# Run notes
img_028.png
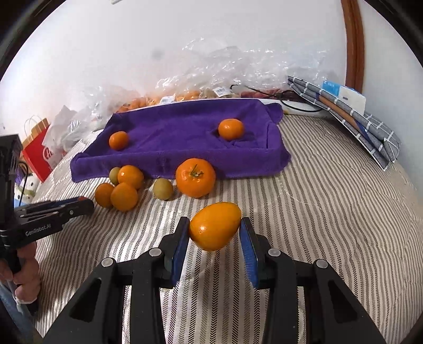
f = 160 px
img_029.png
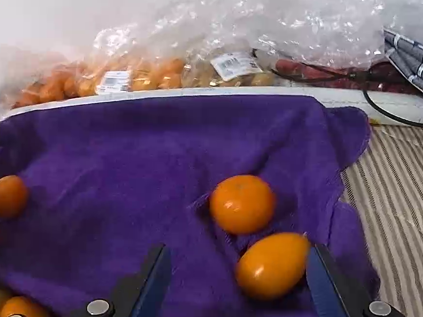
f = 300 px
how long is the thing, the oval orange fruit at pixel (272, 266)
44 mm
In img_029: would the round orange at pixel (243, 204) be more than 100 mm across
Nope
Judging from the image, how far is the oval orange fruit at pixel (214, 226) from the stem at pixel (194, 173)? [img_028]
71 mm
